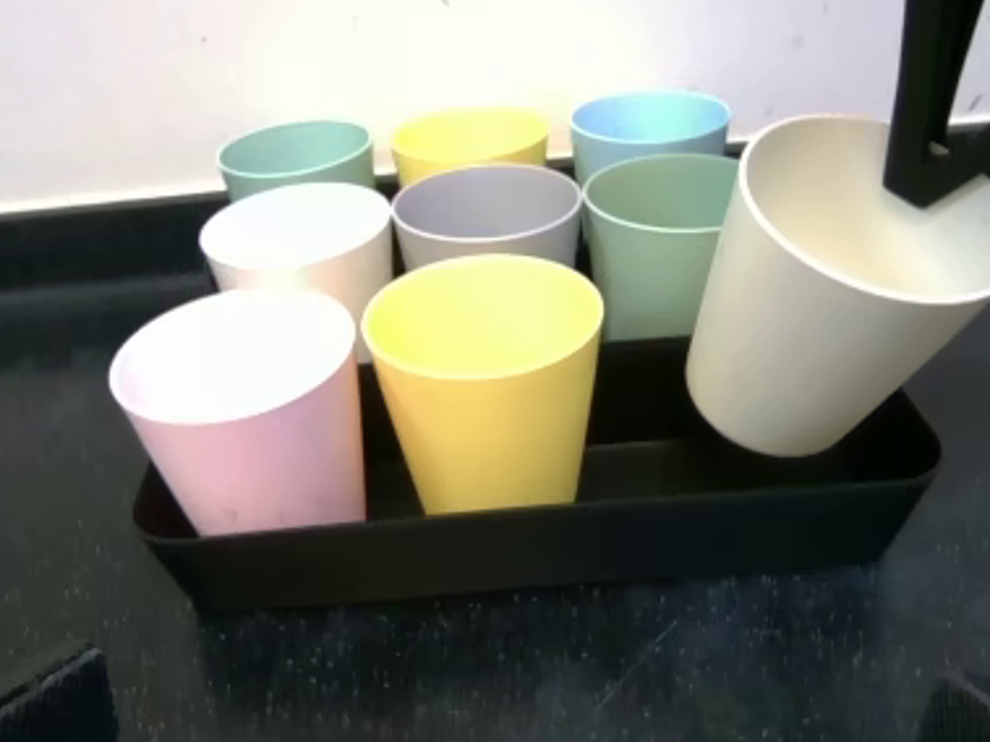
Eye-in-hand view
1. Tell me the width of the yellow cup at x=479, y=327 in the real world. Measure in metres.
approximately 0.064 metres
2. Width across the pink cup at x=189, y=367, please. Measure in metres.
approximately 0.068 metres
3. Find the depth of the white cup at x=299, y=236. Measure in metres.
approximately 0.345 metres
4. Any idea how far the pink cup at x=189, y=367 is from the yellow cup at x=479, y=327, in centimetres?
approximately 9.7 centimetres
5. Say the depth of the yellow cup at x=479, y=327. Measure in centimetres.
approximately 29.3 centimetres
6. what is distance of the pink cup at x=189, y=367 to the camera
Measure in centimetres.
approximately 26.9 centimetres
